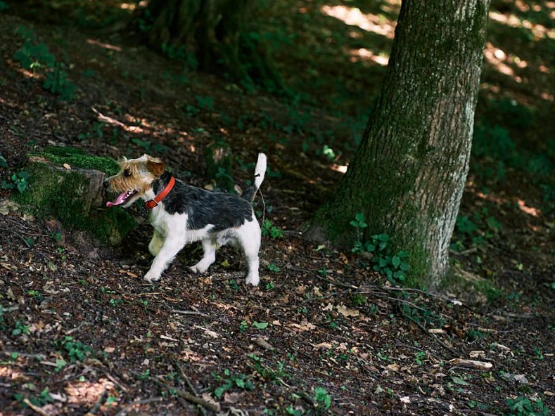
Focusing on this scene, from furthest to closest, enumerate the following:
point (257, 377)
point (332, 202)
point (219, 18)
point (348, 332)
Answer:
1. point (219, 18)
2. point (332, 202)
3. point (348, 332)
4. point (257, 377)

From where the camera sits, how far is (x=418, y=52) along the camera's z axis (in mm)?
7641

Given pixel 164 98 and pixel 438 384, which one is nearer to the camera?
pixel 438 384

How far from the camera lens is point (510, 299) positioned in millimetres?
8176

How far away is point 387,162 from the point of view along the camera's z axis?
7845mm

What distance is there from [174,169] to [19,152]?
192cm

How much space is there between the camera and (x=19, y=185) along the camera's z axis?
6294 mm

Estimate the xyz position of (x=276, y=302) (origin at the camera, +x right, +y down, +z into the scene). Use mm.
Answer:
(-13, 861, 6616)

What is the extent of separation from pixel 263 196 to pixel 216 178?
0.82 meters

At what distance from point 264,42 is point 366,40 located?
4971 millimetres

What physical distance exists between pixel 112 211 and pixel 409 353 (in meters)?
3.01

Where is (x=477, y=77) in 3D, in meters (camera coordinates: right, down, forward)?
(2.10, -1.37, 7.68)

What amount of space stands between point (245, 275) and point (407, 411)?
2057mm

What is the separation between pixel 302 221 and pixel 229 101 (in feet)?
11.4

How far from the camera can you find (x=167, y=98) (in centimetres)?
1048

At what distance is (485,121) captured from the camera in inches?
579

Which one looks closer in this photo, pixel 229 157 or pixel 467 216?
pixel 229 157

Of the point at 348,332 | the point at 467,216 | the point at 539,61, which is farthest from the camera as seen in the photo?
the point at 539,61

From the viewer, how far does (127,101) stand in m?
9.88

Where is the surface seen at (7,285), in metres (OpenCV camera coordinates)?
(-2.02, 0.58, 5.39)

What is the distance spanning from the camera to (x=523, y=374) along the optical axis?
262 inches

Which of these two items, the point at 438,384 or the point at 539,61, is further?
the point at 539,61

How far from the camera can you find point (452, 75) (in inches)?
298
